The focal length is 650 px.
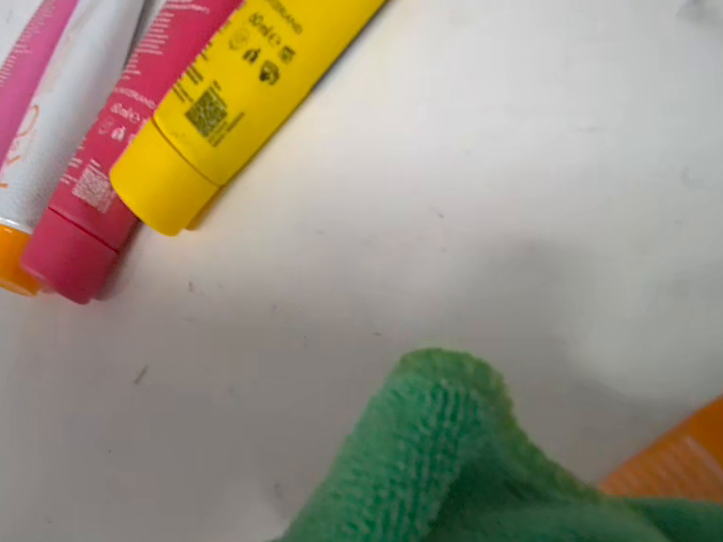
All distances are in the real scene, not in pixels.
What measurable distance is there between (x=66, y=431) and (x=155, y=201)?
0.258 feet

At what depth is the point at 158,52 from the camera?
8.13 inches

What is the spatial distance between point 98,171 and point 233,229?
0.198ft

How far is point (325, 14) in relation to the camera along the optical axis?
17.0cm

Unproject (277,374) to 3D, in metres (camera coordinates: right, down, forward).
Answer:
(-0.021, 0.023, 0.155)

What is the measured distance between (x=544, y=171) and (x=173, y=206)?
9.6 cm

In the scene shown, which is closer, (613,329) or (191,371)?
(613,329)

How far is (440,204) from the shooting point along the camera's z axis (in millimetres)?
144

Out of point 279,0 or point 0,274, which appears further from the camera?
point 0,274

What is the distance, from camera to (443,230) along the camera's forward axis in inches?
5.59

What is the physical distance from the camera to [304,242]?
161 mm

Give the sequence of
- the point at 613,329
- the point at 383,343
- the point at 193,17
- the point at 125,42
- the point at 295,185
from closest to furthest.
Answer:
the point at 613,329, the point at 383,343, the point at 295,185, the point at 193,17, the point at 125,42

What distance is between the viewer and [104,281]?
0.201m

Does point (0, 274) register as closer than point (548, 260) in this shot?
No

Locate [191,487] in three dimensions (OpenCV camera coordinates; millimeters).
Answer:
(-45, 53, 160)

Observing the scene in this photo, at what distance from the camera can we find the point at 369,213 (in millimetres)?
153

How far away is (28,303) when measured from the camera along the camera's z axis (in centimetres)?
22.4

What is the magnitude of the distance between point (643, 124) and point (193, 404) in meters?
0.114

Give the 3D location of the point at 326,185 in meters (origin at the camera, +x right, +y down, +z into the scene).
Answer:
(-0.010, -0.019, 0.162)

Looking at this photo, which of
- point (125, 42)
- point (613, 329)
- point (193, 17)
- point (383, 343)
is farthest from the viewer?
point (125, 42)

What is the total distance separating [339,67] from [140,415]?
0.103 metres

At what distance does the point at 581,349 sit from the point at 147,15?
0.202 m

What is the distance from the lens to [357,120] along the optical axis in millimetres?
162
